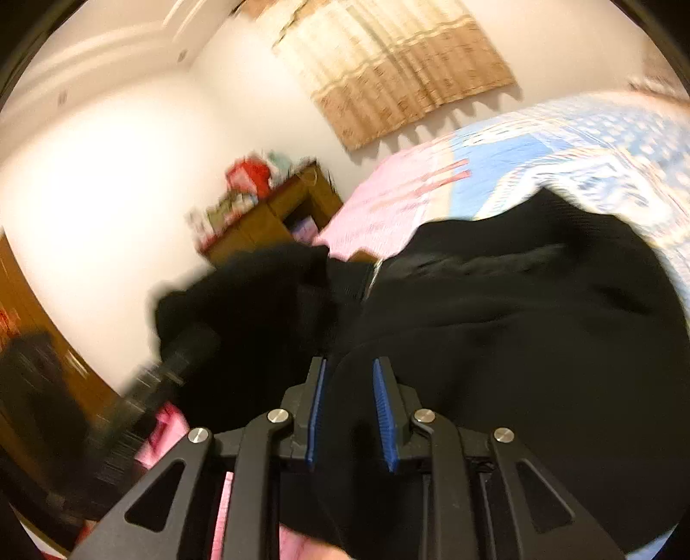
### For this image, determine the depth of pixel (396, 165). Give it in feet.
3.0ft

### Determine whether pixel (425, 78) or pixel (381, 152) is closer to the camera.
pixel (425, 78)

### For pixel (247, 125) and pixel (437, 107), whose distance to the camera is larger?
pixel (247, 125)

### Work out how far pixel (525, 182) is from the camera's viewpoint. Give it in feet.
1.1ft

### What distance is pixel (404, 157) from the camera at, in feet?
3.1ft

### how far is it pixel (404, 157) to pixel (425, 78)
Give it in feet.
3.5ft

